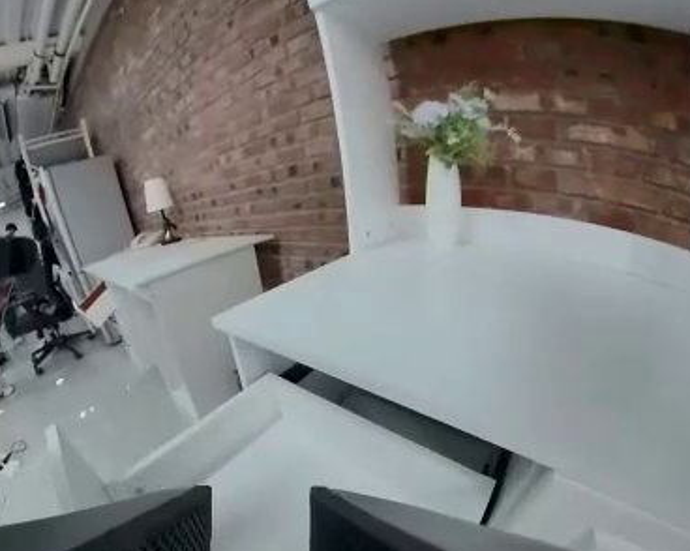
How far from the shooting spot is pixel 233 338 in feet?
1.274

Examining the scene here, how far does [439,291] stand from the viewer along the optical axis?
0.419 meters

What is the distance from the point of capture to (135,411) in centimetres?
110.0

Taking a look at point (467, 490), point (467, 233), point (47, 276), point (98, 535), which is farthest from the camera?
point (47, 276)

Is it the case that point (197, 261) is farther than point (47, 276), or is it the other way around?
point (47, 276)

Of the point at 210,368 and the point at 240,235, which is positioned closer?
the point at 210,368

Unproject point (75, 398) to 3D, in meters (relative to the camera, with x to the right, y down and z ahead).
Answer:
(-1.683, 0.707, 1.145)

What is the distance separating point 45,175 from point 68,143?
0.770 m

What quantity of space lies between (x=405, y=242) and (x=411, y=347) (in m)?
0.469

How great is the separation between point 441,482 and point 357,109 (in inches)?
26.12

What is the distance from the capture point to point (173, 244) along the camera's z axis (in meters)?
1.393

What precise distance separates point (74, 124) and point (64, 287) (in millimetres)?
1901

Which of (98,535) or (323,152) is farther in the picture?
(323,152)

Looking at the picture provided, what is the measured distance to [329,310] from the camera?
14.63 inches

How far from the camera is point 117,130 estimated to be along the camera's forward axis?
1.663m

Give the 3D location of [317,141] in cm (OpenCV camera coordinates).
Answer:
(-7.2, -44.7, 95.4)

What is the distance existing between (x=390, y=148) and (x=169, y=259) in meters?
0.865

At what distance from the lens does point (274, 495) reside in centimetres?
28.7

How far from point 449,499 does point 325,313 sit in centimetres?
25.9

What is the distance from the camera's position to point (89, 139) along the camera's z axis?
74.22 inches

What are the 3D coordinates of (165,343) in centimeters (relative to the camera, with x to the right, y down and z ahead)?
(-60.2, 21.4, 81.3)

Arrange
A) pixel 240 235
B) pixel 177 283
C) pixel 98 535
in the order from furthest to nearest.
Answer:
pixel 240 235, pixel 177 283, pixel 98 535

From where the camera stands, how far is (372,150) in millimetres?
667
